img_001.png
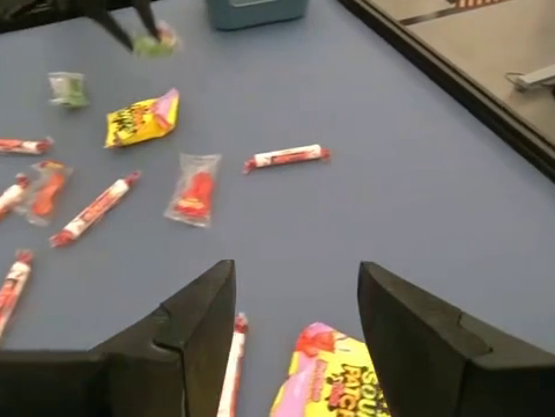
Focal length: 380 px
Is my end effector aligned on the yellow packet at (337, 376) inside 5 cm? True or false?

false

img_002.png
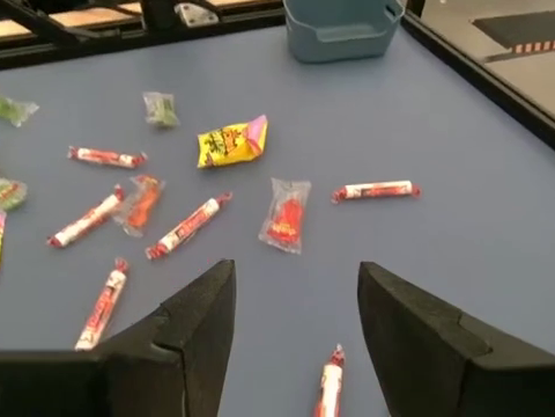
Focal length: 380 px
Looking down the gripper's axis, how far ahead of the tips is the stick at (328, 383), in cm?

Approx. 8.8 cm.

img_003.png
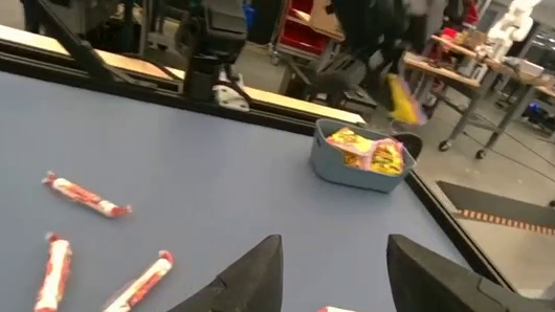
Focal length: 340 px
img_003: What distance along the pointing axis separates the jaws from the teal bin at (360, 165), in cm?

38.1 cm.

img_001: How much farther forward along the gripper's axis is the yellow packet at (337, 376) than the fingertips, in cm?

Estimated 8.7 cm.

